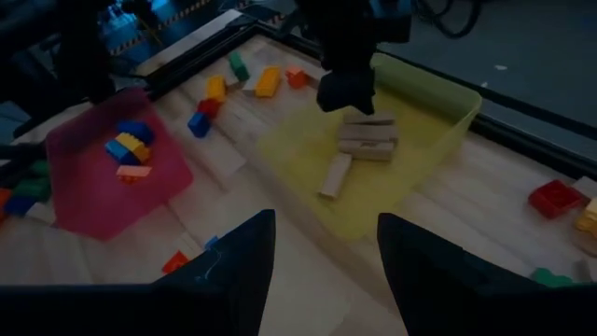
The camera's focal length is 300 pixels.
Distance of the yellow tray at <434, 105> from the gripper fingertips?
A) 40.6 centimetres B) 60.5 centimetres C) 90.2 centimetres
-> A)
